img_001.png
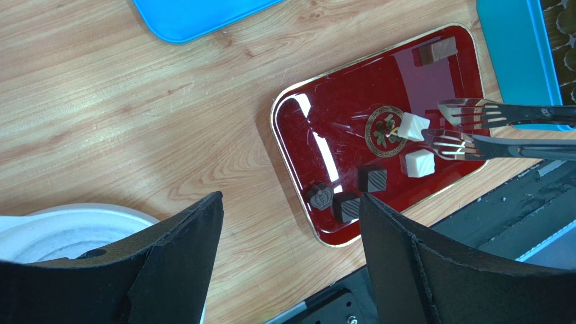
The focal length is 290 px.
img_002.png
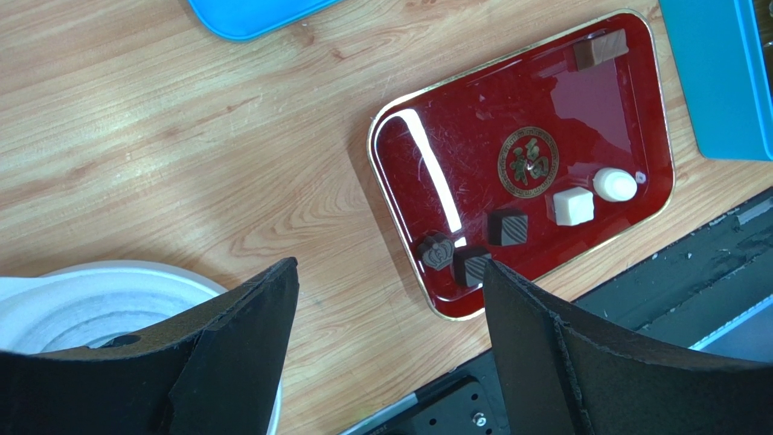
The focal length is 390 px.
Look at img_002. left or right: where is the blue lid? left
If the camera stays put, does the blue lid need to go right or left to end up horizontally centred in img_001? right
